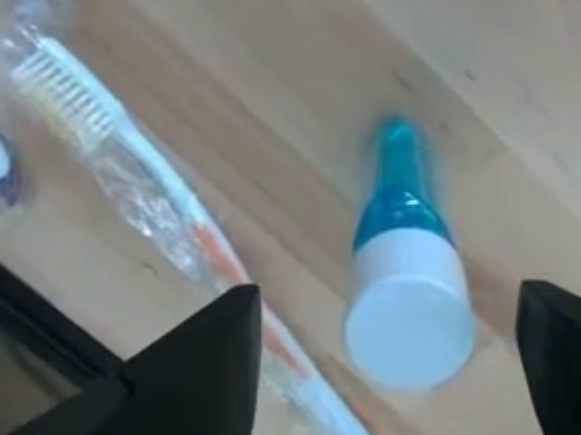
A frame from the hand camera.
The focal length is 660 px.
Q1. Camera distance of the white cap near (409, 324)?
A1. 112 mm.

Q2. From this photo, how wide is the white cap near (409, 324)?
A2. 20 mm.

